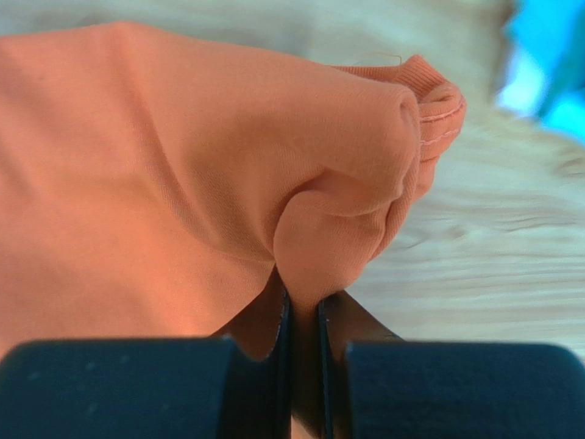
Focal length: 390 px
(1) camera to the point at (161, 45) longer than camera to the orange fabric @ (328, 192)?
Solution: Yes.
